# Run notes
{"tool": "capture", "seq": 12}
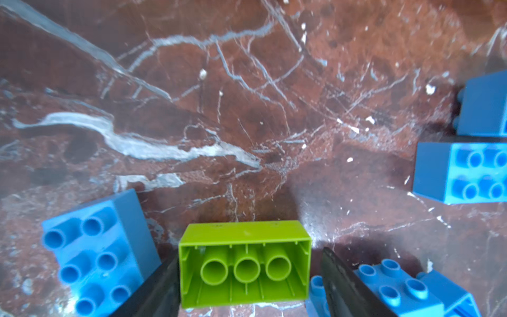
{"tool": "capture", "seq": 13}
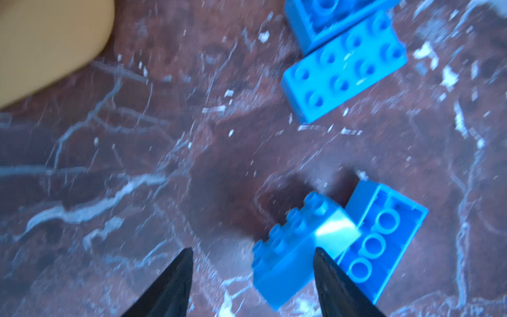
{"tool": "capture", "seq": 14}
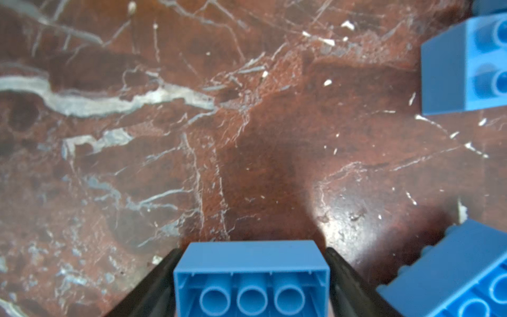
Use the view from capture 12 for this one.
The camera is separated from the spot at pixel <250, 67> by 9.8 centimetres.
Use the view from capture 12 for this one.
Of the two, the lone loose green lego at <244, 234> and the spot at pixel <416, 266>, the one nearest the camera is the lone loose green lego at <244, 234>.
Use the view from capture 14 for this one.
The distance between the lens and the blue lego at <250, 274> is 7.8 centimetres.
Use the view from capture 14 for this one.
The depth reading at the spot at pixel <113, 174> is 9.3 centimetres.
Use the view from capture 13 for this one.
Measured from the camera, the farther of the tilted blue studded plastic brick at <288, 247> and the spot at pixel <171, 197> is the spot at pixel <171, 197>.
